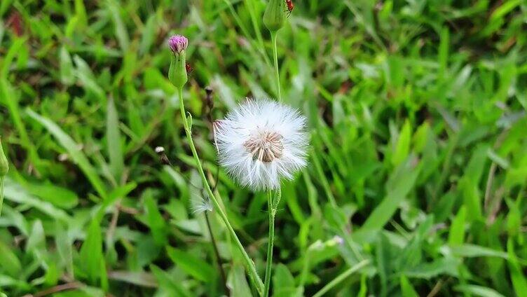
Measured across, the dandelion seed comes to 0.021 m.
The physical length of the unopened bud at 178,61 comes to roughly 0.012 m.
